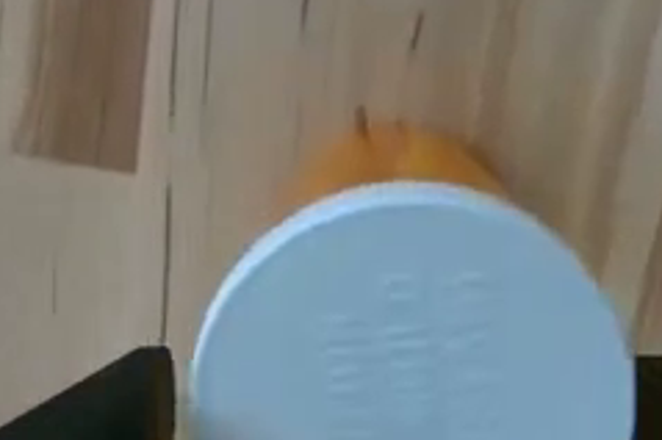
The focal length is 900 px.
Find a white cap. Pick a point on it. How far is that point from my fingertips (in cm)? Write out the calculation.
Where the fingertips would meet: at (416, 402), depth ≈ 11.0 cm
White cap: at (416, 366), depth ≈ 9.1 cm
Ahead = object depth - fingertip depth = 9.1 - 11.0 = -1.9 cm
Right of the fingertips ≈ -0.2 cm
Down from the fingertips ≈ -0.7 cm
Total distance = sqrt(ahead^2 + right^2 + down^2) = sqrt((-1.9)^2 + (-0.2)^2 + (-0.7)^2) = 2.0 cm
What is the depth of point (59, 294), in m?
0.16
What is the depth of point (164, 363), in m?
0.10
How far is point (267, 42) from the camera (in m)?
0.14
